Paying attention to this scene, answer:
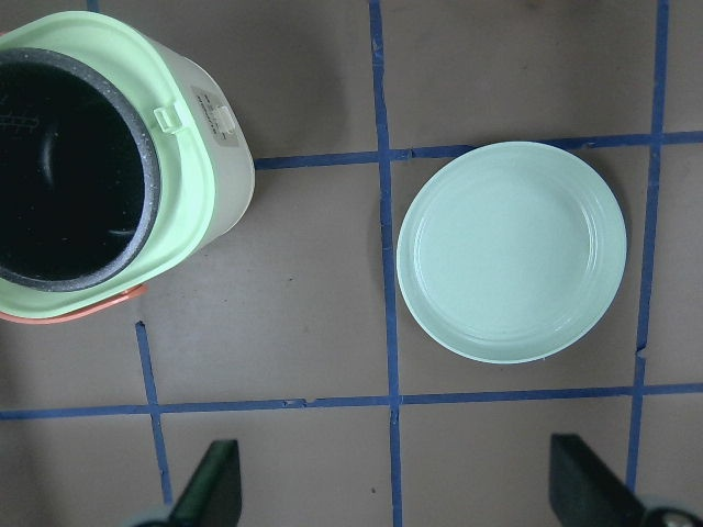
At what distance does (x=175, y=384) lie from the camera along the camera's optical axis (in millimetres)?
517

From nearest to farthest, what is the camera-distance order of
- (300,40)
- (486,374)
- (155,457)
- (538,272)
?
(300,40), (538,272), (486,374), (155,457)

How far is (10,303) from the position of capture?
334 mm

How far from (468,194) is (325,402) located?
24.9 cm

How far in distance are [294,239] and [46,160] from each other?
0.686ft

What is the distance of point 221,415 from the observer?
52.3cm

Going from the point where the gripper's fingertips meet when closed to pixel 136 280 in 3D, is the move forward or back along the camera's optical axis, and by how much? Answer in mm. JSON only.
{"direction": "forward", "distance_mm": 167}

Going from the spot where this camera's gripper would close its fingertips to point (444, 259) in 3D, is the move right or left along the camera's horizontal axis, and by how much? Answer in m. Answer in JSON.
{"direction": "right", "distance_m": 0.068}

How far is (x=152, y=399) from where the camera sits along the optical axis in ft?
1.711

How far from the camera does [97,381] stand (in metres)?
0.519

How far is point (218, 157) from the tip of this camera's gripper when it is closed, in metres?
0.232

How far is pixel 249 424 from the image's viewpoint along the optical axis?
0.524 meters

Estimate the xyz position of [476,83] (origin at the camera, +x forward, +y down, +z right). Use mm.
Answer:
(441, -153, 102)

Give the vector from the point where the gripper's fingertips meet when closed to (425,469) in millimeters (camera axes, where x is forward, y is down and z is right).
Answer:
(368, 158, 59)

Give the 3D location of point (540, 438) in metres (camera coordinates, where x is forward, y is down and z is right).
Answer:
(0.515, 0.182, 0.186)

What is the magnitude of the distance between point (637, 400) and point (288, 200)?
15.52 inches

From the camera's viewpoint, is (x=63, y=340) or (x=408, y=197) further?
(x=63, y=340)

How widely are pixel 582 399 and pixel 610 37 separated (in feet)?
1.100

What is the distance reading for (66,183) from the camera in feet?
1.319

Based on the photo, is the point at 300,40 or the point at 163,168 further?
the point at 300,40

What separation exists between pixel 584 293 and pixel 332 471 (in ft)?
1.019

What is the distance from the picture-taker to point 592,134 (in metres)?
0.446

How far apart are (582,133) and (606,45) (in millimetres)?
74

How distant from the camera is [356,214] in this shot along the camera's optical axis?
1.546 ft

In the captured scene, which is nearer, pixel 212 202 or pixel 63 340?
pixel 212 202

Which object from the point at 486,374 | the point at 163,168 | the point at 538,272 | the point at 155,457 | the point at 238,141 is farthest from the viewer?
the point at 155,457

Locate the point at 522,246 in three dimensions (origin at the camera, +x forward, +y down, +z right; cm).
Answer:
(46.5, -1.2, 15.0)
